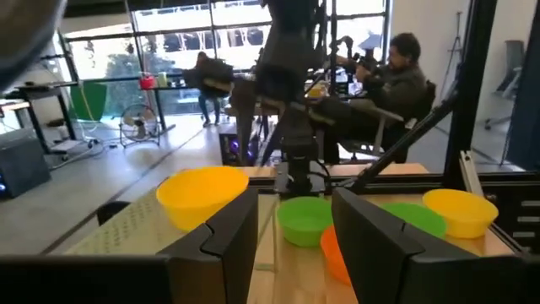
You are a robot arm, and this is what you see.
Distance of the yellow bowl at (196, 192) from the gripper fingertips? Tell me briefly.
Roughly 27.9 centimetres.
